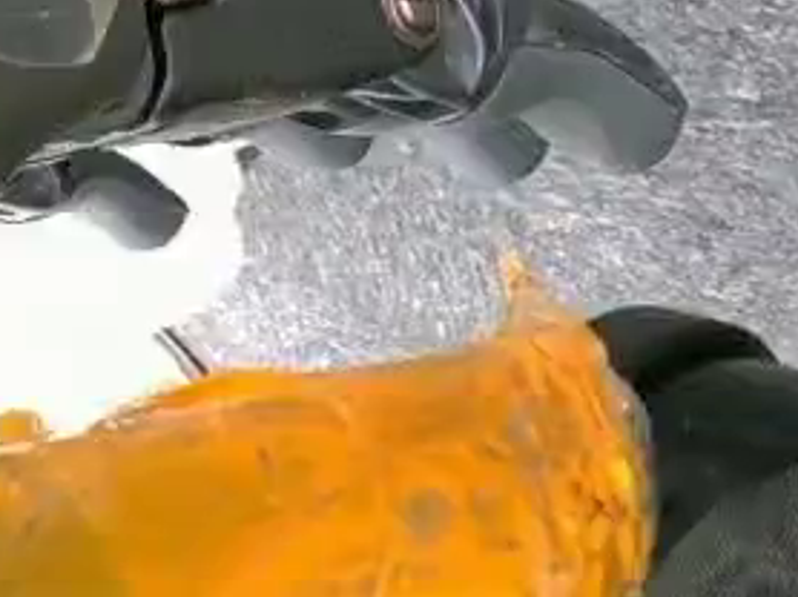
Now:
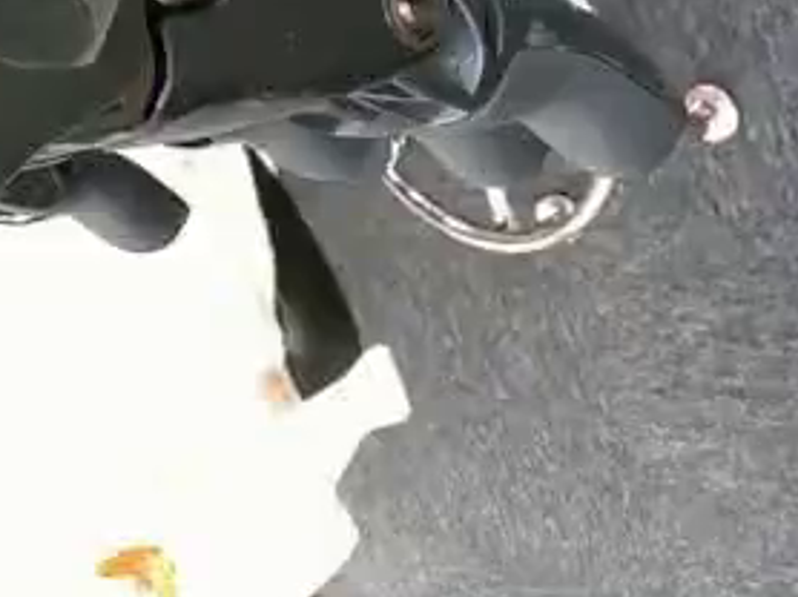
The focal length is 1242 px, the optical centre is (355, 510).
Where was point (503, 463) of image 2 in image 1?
[392, 217]
